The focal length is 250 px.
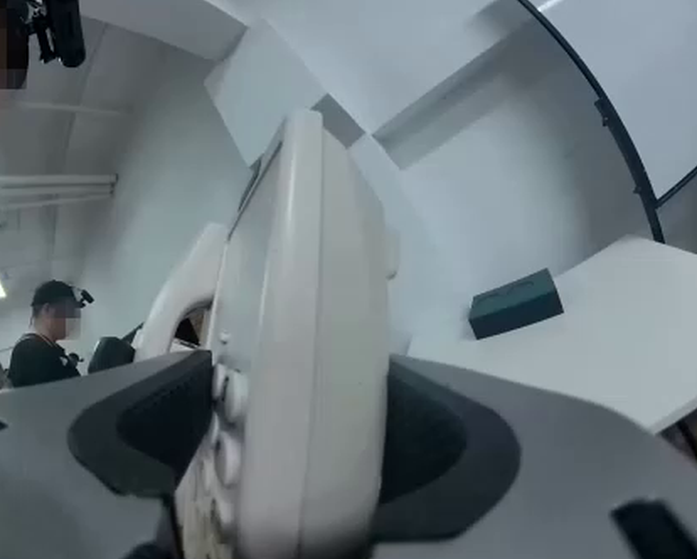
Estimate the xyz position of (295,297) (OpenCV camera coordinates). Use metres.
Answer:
(-0.014, 0.005, 0.069)

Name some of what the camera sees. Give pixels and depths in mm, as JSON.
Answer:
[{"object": "telephone", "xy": [303, 377], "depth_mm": 65}]

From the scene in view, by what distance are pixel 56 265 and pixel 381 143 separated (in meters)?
4.28

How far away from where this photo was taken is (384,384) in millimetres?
87

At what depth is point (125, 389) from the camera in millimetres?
48

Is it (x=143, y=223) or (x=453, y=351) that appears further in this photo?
(x=143, y=223)

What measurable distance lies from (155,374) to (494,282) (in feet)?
3.67

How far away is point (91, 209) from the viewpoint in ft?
5.88

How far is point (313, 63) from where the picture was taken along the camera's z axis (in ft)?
2.35

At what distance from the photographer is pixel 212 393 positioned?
9.2 centimetres

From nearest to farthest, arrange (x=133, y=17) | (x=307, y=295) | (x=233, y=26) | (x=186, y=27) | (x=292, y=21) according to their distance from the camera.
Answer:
(x=307, y=295) → (x=133, y=17) → (x=186, y=27) → (x=233, y=26) → (x=292, y=21)

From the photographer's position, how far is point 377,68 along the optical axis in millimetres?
729

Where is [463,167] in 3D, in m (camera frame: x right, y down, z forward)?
(0.449, -0.396, 0.897)

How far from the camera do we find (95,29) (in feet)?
1.77

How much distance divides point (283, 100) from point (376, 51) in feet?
1.30

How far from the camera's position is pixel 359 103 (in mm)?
788

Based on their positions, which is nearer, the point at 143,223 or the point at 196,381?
the point at 196,381

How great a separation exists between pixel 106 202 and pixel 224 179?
1.75 metres
